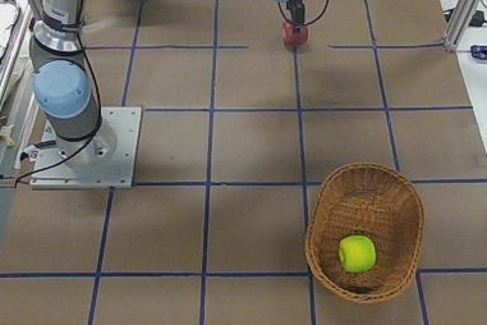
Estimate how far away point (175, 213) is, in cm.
114.1
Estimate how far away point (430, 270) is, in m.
1.06
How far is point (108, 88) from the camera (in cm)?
134.2
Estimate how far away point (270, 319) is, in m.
1.01
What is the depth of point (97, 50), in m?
1.41
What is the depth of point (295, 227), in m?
1.11
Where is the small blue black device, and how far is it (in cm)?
(477, 51), 149.4 cm
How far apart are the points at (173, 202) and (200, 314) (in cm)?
29.0
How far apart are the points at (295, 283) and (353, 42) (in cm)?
80.2
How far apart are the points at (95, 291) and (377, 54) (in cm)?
103.1
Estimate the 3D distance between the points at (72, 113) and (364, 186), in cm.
70.3
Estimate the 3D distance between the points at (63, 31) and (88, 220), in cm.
43.3
